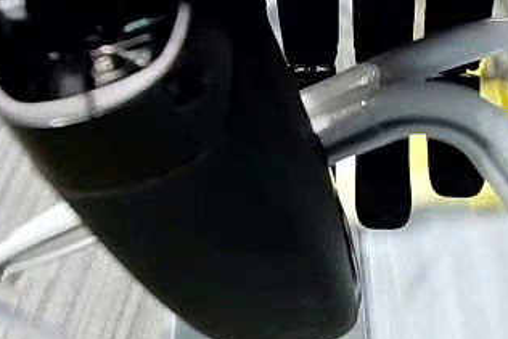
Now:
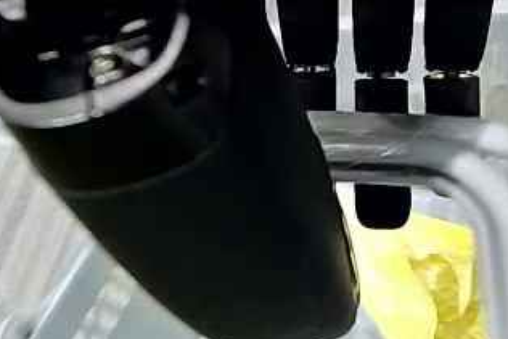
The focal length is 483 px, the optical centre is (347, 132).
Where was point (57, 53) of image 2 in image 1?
on the gripper
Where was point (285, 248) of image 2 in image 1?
on the gripper
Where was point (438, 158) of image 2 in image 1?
moved
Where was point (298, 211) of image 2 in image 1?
on the gripper
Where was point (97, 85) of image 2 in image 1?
on the gripper
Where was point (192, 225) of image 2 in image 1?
on the gripper
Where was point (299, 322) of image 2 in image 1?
on the gripper
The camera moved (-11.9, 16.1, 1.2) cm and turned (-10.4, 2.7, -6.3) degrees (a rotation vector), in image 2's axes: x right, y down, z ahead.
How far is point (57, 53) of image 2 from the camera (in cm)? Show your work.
Same point in image 1: it moves with the camera, so can't triangulate
Depth ≈ 5.6 cm
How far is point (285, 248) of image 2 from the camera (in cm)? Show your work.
Same point in image 1: it moves with the camera, so can't triangulate
Depth ≈ 7.0 cm
